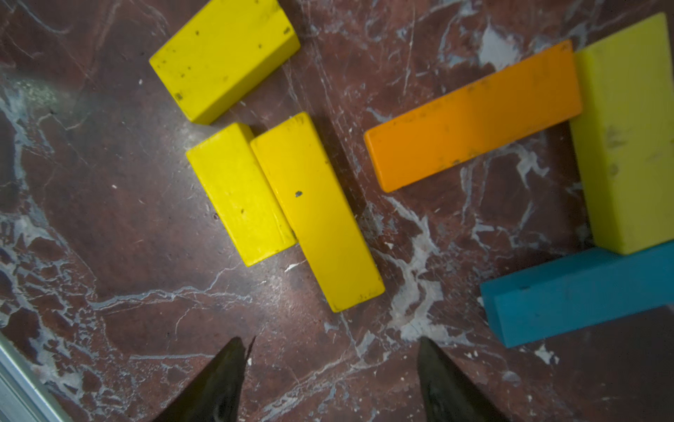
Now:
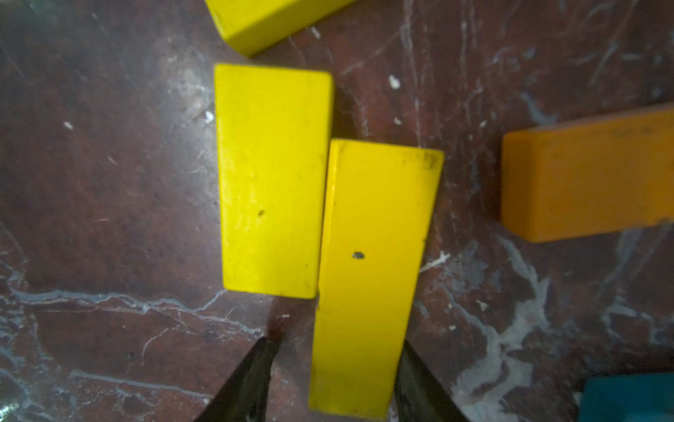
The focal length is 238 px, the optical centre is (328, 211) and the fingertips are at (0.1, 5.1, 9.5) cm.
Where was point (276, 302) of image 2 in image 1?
[255, 273]
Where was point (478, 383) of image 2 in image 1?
[407, 304]
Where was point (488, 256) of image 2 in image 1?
[381, 210]
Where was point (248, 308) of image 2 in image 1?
[238, 281]
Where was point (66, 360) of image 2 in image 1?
[125, 348]
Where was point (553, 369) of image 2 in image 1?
[454, 282]
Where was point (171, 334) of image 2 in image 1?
[192, 312]
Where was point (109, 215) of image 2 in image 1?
[143, 237]
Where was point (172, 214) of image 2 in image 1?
[180, 227]
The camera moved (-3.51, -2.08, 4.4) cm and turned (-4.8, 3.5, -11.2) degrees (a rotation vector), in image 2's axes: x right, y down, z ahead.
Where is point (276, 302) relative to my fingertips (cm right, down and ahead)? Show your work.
Match in image 1: (255, 273)
Lens distortion: small
With the camera's turn undone = (255, 273) rotated by (4.8, -3.5, 11.2) degrees = (231, 237)
Disparity in y = 237 - 302 = -65 px
Pixels from centre = 237 - 211 = 26 px
Depth = (focal length * move down - pixels from centre * move ahead) / disparity = (238 * (-2.08) - 26 * 4.4) / (-65) = (-495.04 - 114.4) / (-65) = -609.44 / (-65) = 9.4 cm
Right of the camera: about -2.1 cm
Down from the camera: about 3.3 cm
Offset = (right, down, depth) - fingertips = (-2.1, 3.3, 9.4) - (0.1, 5.1, 9.5) = (-2.2, -1.8, -0.1) cm
Is that point where the fingertips would close? maybe
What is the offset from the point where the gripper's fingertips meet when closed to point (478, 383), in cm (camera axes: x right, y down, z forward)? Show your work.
Match in image 1: (407, 304)
Lens distortion: small
With the camera's turn undone = (407, 304) rotated by (4.8, -3.5, 11.2) degrees = (372, 292)
Disparity in x = 372 - 478 = -106 px
Pixels from centre = 372 - 328 = 44 px
Depth = (focal length * move right - pixels from centre * move ahead) / disparity = (238 * (-3.51) - 44 * 4.4) / (-106) = (-835.38 - 193.6) / (-106) = -1028.98 / (-106) = 9.7 cm
Right of the camera: about 6.2 cm
Down from the camera: about 6.6 cm
Offset = (right, down, depth) - fingertips = (6.2, 6.6, 9.7) - (0.1, 5.1, 9.5) = (6.1, 1.5, 0.2) cm
Is that point where the fingertips would close? no
